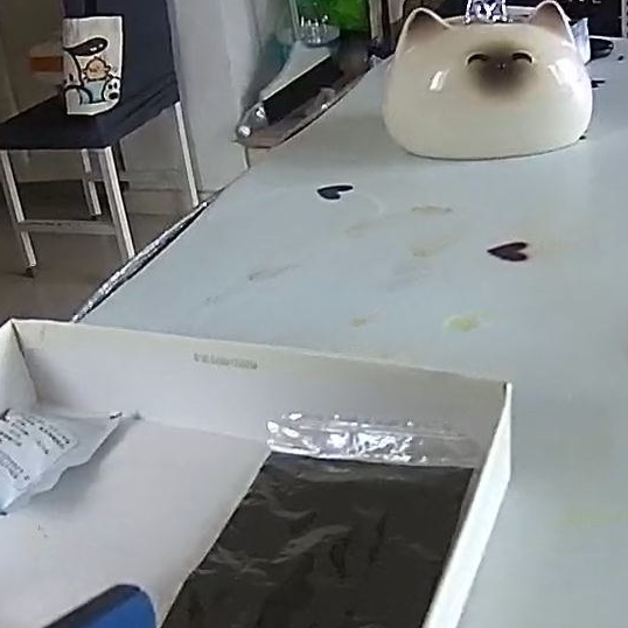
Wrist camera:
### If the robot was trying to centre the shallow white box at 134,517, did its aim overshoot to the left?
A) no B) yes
A

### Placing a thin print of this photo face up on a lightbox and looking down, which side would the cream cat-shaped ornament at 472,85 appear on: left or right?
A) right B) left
A

